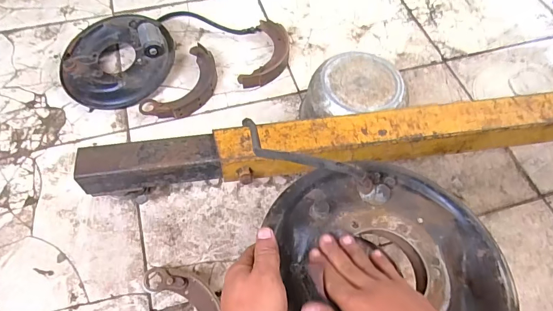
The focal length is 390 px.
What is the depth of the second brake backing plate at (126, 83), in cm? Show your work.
Edges: (61, 61), (174, 61)
Real size across the line of sight ≈ 26.8 cm
Apparent size = 174 - 61 = 113 px
Depth = focal length · real size / apparent size = 390 · 26.8 / 113 = 92.5 cm
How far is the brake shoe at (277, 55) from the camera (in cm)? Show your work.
Edges: (271, 20), (244, 88)
Real size across the line of sight ≈ 18.1 cm
Apparent size = √((271 - 244)² + (88 - 20)²) = 73 px
Depth = focal length · real size / apparent size = 390 · 18.1 / 73 = 96.7 cm
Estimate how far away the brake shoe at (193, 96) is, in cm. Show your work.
Edges: (204, 47), (143, 114)
Real size across the line of sight ≈ 21.4 cm
Apparent size = √((204 - 143)² + (114 - 47)²) = 91 px
Depth = focal length · real size / apparent size = 390 · 21.4 / 91 = 91.7 cm
